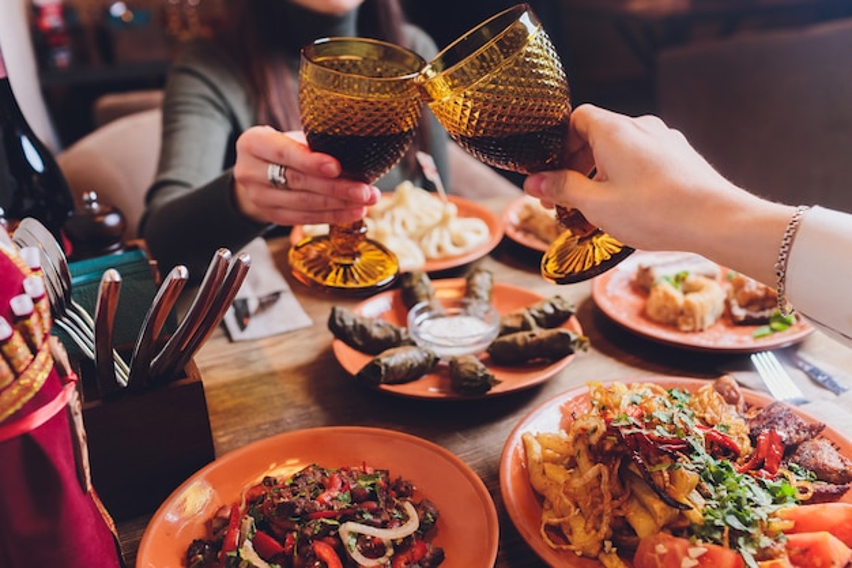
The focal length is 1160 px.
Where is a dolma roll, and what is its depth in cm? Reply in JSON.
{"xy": [535, 346], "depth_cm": 90.7}
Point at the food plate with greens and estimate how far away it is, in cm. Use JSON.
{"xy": [441, 371], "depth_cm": 92.0}
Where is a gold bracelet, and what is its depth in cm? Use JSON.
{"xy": [783, 259], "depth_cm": 71.1}
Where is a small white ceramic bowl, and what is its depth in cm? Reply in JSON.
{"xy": [453, 326], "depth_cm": 95.7}
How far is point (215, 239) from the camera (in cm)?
102.0
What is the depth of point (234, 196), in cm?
100.2
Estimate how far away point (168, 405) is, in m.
0.76
